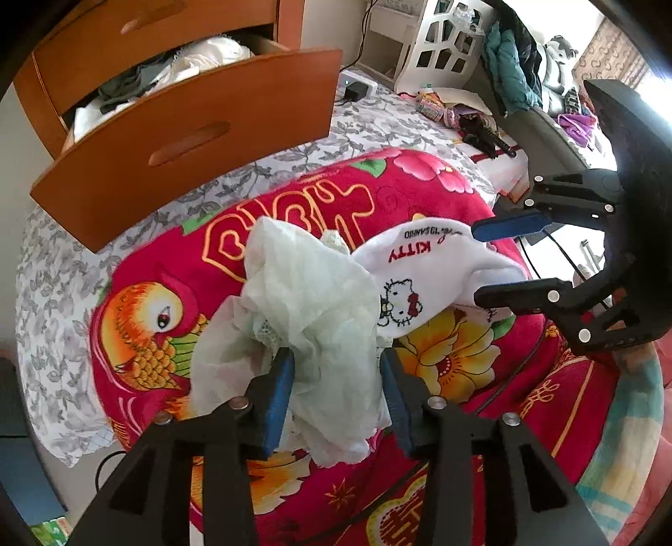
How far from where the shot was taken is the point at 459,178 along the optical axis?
216 mm

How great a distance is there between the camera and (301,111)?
26.4 cm

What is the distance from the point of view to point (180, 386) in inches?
4.60

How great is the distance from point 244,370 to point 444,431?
0.312 feet

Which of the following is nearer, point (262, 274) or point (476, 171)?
point (262, 274)

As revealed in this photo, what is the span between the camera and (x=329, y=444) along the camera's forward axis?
108mm

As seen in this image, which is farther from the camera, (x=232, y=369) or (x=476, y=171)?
(x=476, y=171)

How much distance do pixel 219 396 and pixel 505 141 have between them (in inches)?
40.07

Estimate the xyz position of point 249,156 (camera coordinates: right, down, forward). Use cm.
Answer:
(-10.9, -16.8, 28.6)

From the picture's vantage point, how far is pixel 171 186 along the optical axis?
24.7 cm

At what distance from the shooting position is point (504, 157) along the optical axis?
612mm

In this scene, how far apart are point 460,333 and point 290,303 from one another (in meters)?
0.13

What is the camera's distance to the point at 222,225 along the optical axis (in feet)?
0.51

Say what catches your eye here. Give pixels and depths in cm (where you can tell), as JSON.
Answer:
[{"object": "red flowered blanket", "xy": [139, 318], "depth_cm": 12.1}, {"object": "white cartoon-cat underwear", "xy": [424, 269], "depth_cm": 15.8}, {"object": "white lattice shelf", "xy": [444, 42]}, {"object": "wooden drawer", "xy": [189, 142], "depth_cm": 21.3}, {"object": "pale green lacy underwear", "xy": [311, 303], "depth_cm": 11.1}, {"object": "grey floral sheet", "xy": [55, 294]}]

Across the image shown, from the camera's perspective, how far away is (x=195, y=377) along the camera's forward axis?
4.38 inches

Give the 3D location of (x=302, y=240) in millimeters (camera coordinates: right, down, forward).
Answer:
(-15, -22, 116)

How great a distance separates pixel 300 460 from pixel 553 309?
181 millimetres

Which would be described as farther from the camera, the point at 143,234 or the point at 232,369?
the point at 143,234
